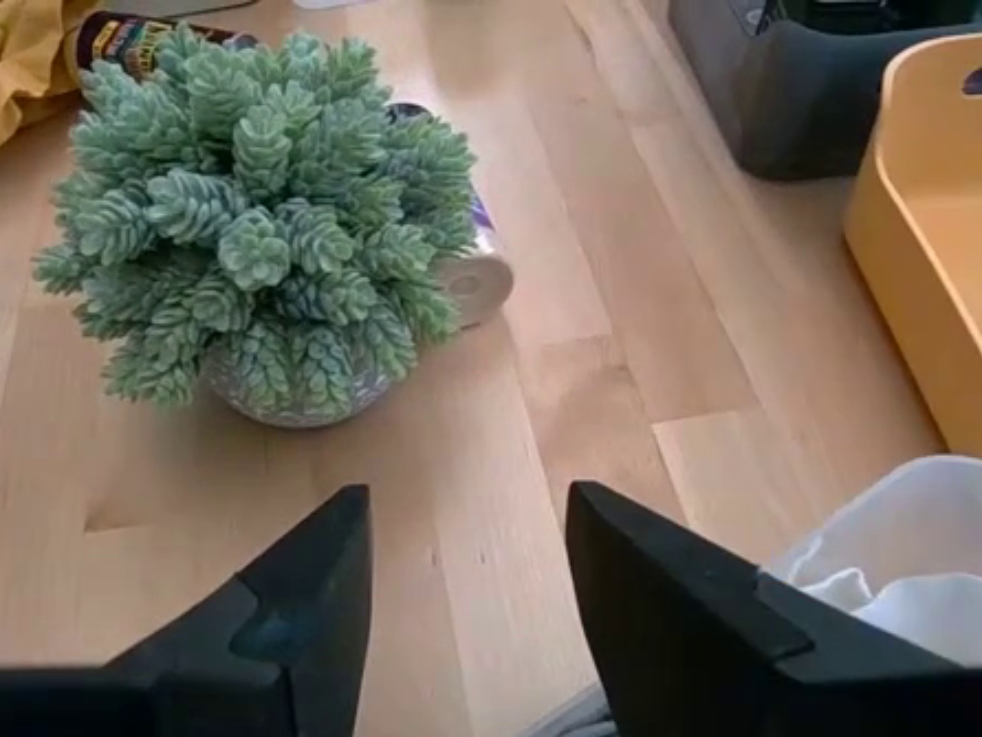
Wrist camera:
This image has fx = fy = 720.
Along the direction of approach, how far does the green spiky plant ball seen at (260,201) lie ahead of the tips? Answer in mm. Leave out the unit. 132
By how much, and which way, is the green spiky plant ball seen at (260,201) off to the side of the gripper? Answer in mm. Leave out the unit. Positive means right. -53
